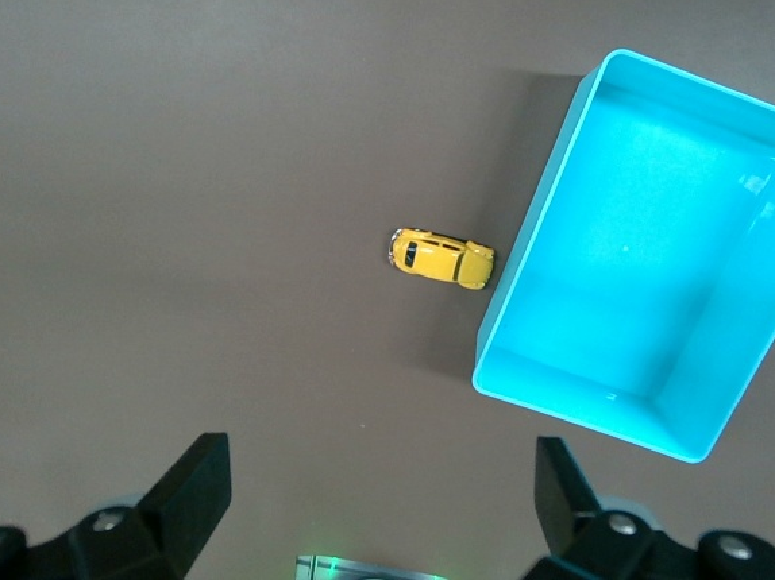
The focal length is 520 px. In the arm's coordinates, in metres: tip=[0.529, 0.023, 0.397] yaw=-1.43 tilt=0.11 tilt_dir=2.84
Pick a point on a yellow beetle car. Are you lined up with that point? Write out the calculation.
Yellow beetle car: at (423, 252)
Where the gripper would land: (425, 234)
Gap right in the image: about -0.002 m
Gap up in the image: about -0.017 m
Image right, in the arm's axes = (cos(yaw), sin(yaw)) = (cos(-1.43), sin(-1.43)) = (0.140, -0.990)
Image up, in the arm's axes = (-sin(yaw), cos(yaw)) = (0.990, 0.140)
Move = gap right * image right + gap up * image up = -0.002 * (0.140, -0.990) + (-0.017) * (0.990, 0.140) = (-0.017, 0.000) m
Target = tip + move = (0.529, 0.023) + (-0.017, 0.000) = (0.512, 0.023) m
Distance to move = sqrt((-0.017)^2 + 0.000^2) = 0.017 m
Lined up (within 0.02 m)? 0.017 < 0.02, so yes
